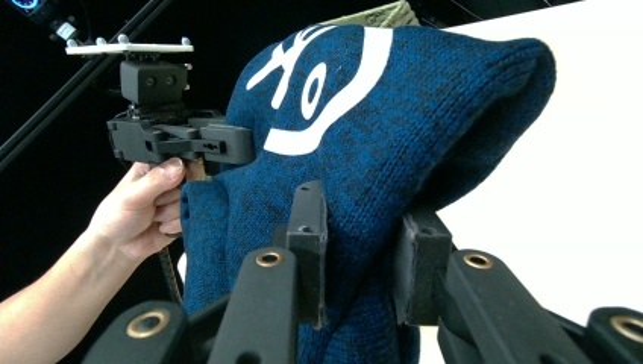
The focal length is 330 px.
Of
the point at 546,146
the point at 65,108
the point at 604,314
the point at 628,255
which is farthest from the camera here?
the point at 65,108

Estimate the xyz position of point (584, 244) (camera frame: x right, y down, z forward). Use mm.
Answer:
(187, 45, 232)

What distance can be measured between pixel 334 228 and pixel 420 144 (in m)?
0.030

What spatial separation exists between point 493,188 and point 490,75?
269mm

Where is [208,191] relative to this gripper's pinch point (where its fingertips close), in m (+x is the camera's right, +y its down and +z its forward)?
(-0.075, -0.001, 0.083)

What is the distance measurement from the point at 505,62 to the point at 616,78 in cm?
32.7

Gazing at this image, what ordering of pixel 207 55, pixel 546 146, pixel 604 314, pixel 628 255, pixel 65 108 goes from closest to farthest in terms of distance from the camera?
pixel 604 314 < pixel 628 255 < pixel 546 146 < pixel 65 108 < pixel 207 55

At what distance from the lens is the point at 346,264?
0.083 metres

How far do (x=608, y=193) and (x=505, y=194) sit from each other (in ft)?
0.230

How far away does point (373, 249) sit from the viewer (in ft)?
0.270

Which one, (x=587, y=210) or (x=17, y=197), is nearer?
(x=587, y=210)

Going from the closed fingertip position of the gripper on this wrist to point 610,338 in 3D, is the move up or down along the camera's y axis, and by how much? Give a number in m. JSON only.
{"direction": "down", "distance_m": 0.017}

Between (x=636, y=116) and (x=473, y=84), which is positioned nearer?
(x=473, y=84)

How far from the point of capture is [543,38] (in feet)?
1.253

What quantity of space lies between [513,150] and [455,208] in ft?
0.256

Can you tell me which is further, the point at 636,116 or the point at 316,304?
the point at 636,116

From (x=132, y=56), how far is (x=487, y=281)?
0.982ft

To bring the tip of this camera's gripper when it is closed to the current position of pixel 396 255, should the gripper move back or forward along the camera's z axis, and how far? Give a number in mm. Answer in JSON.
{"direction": "back", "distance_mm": 28}

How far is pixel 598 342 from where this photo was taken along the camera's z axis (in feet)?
0.168

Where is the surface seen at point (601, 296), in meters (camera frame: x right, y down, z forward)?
(0.180, 0.074, 0.210)

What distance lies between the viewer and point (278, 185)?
0.416 feet

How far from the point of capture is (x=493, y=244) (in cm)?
27.2

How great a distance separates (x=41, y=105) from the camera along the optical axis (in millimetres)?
819

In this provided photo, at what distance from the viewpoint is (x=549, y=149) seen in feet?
0.960

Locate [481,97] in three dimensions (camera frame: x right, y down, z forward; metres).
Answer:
(0.033, -0.017, 0.068)

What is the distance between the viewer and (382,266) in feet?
0.288

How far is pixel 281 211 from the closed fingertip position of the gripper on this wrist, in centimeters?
2.5
